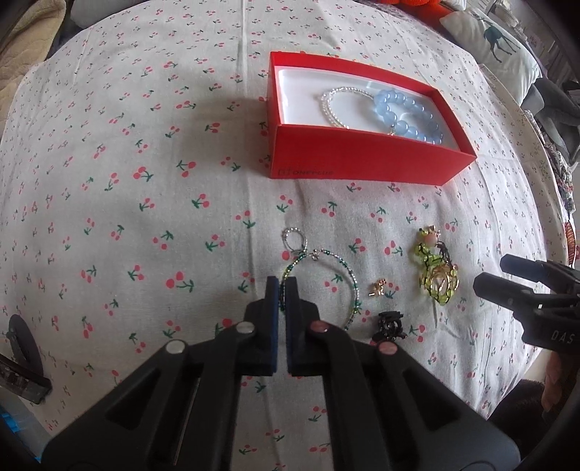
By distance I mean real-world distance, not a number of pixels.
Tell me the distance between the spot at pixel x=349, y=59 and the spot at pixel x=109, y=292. 34.3 cm
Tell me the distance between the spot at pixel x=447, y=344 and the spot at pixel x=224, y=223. 20.2 cm
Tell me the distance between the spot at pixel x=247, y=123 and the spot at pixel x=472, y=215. 24.4 cm
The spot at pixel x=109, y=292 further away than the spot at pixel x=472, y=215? nope
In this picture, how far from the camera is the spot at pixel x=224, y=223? Around 14.2 cm.
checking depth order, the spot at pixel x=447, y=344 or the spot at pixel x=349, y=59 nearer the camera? Pretty sure it's the spot at pixel x=447, y=344.
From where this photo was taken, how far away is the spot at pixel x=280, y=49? About 20.3 cm.
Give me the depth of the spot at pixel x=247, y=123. Around 17.0 cm.
